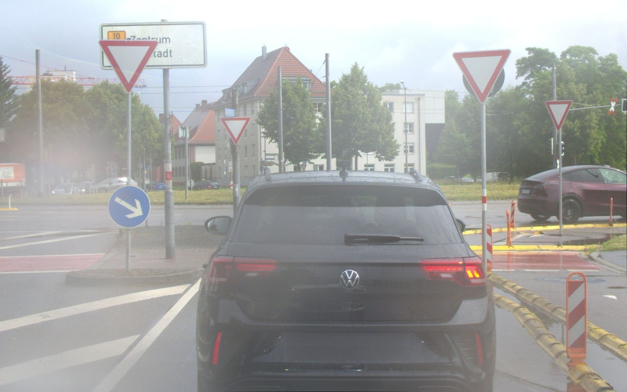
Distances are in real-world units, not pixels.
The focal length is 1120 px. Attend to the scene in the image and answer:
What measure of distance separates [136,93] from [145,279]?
9.84 m

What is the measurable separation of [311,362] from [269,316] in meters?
0.34

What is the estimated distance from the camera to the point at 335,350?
6022 millimetres

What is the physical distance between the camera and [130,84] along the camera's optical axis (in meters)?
15.5

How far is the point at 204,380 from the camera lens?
6.11 m

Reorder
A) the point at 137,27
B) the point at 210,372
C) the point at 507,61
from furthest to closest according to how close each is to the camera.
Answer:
the point at 137,27 > the point at 507,61 > the point at 210,372

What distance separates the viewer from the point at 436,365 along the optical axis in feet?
20.1

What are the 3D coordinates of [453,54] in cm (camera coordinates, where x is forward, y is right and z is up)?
(1570, 200, 191)

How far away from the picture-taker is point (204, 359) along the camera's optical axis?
6.05m

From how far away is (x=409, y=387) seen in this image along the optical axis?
5965 millimetres

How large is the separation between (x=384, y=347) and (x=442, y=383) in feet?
1.22

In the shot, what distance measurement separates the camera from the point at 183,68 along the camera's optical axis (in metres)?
19.7

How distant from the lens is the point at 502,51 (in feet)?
51.7

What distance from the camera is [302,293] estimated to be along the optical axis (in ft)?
20.0

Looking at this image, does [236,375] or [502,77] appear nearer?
[236,375]

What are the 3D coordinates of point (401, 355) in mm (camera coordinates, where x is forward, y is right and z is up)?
(6124, 494, -889)

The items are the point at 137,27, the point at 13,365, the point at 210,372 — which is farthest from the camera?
the point at 137,27

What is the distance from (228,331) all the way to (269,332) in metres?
0.22

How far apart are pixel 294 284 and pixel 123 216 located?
9.63 m

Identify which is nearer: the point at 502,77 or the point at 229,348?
the point at 229,348

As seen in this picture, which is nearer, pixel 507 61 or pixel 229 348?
pixel 229 348

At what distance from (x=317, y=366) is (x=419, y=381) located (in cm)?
56

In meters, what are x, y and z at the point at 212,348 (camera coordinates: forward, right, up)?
(6.08, -0.54, -0.84)
